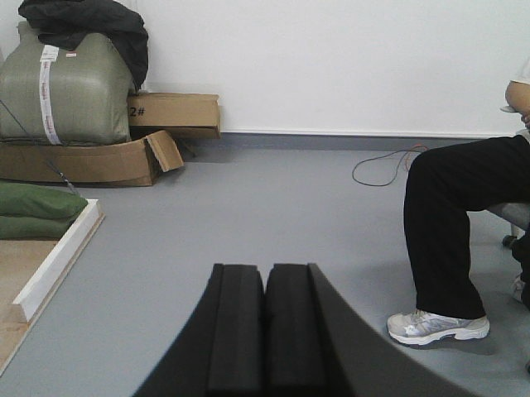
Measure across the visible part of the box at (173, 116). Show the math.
True span ≈ 25.0 cm
Edge pixels: (173, 136), (174, 93)
Span in the image = √((174 − 173)² + (136 − 93)²) = 43 px
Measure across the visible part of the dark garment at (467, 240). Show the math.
True span ≈ 50.5 cm
Edge pixels: (467, 143), (467, 318)
Span in the image = 318 − 143 = 175 px
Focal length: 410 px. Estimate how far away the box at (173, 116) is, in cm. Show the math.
Depth = focal length × true span / span in the image = 410 × 25.0 / 43 = 238.4 cm
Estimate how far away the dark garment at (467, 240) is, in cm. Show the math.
Depth = focal length × true span / span in the image = 410 × 50.5 / 175 = 118.3 cm
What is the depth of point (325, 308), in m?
0.095
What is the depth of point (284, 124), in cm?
253.1
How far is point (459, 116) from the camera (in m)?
2.479
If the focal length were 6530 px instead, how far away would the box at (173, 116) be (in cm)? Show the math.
Depth = focal length × true span / span in the image = 6530 × 25.0 / 43 = 3796.5 cm
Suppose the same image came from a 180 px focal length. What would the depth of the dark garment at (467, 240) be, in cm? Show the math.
Depth = focal length × true span / span in the image = 180 × 50.5 / 175 = 51.9 cm
